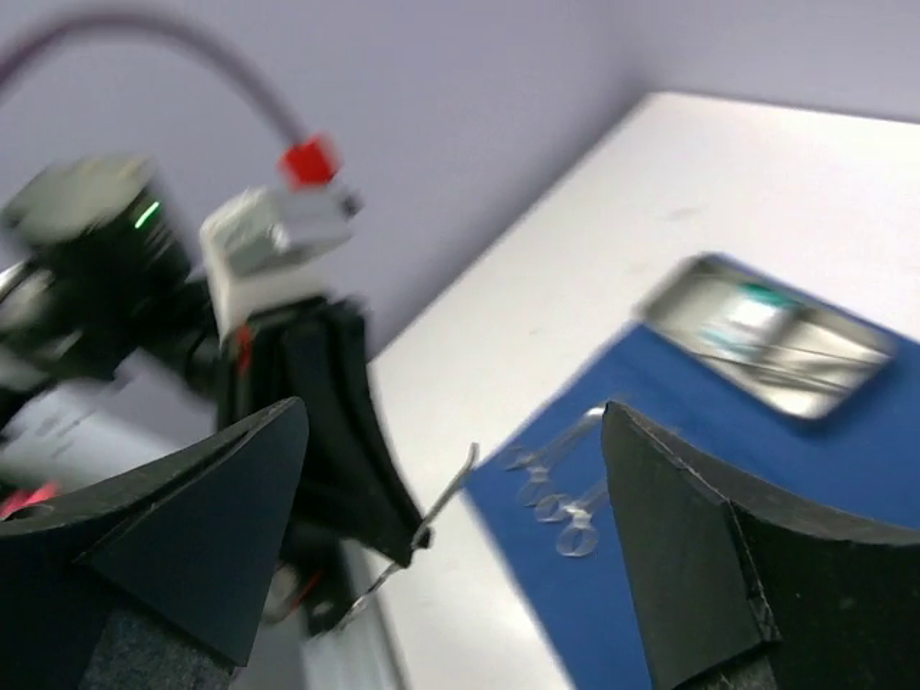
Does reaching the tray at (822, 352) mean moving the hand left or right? right
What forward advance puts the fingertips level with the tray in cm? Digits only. 20.2
